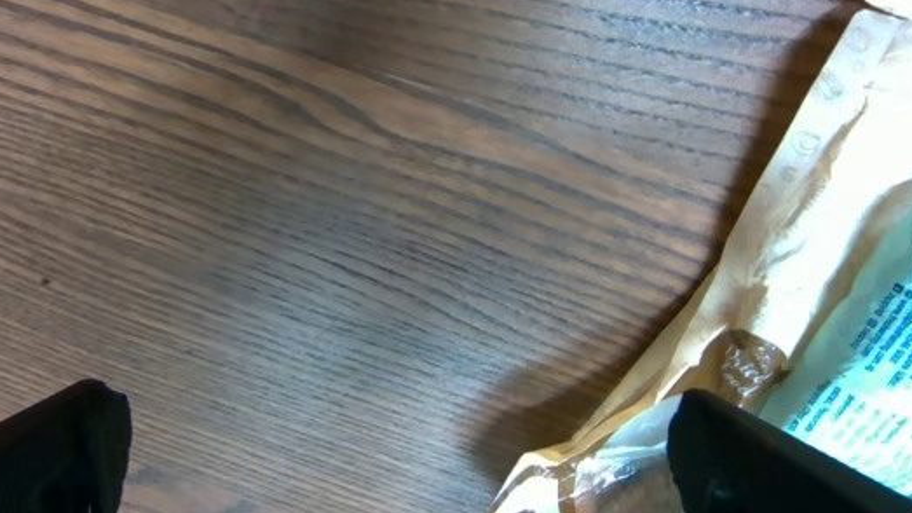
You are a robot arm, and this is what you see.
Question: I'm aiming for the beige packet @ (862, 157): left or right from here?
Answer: right

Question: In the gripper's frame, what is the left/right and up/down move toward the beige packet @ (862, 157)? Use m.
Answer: right 0.11 meters / up 0.03 meters

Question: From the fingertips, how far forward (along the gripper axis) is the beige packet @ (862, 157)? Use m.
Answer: about 0.05 meters

